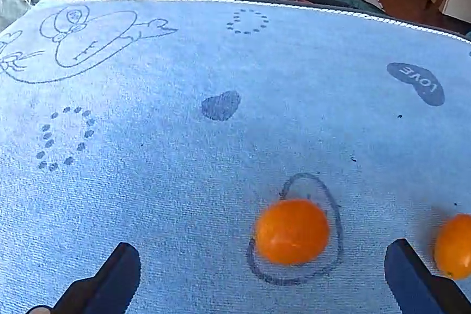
Q: Measuring sideways from the blue cloth at column 152, row 123, which edge of the frame, right or left, could a ruler reach only in the longest distance?
A: Right.
Q: Taking max over x of the image's centre point and the blue cloth at column 152, row 123, which would be picked, the object or the centre?
A: The centre.
